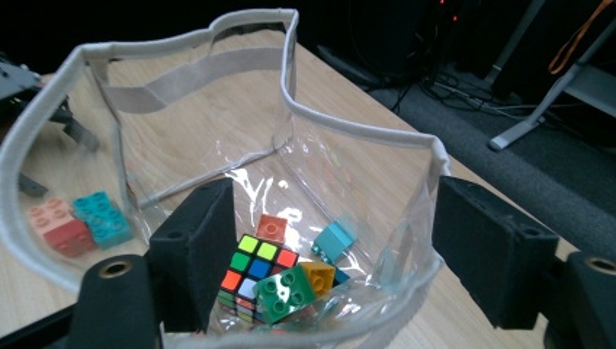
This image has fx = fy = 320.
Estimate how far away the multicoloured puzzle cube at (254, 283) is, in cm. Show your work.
True span: about 7.2 cm
Endpoints: (241, 317), (271, 243)
Span in the image = sqrt((271 - 241)^2 + (317 - 243)^2) = 80 px
Distance from the camera = focal length * true span / span in the image = 320 * 7.2 / 80 = 28.8 cm
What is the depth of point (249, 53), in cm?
30.1
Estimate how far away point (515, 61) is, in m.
1.719
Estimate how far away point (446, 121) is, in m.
1.641
